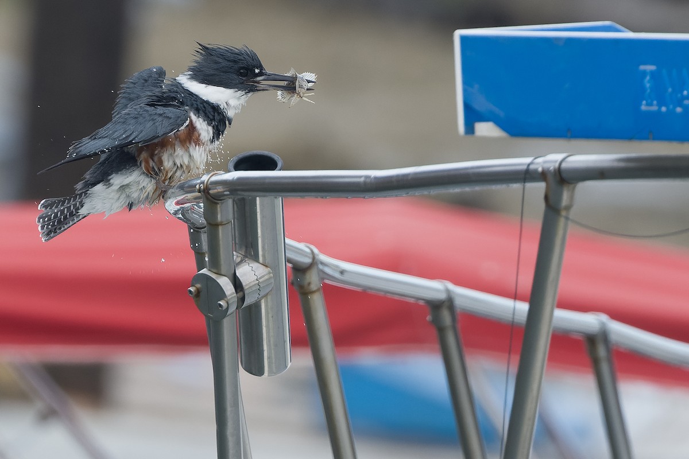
approx. length of the belted kingfisher: 0.30 m.
the metal bracket near (x=228, y=292) depth value: 1.27 m.
the metal bracket near (x=228, y=292) aperture needed: 0.06 m.
